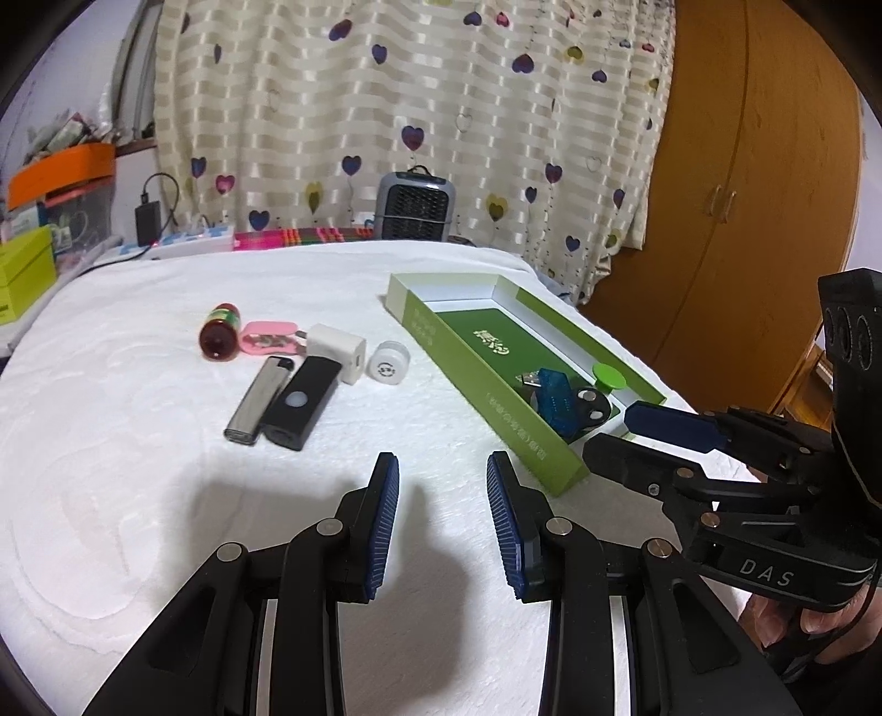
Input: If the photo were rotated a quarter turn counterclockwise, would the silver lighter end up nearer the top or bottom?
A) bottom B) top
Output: A)
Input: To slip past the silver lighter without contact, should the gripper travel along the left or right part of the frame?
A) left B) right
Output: B)
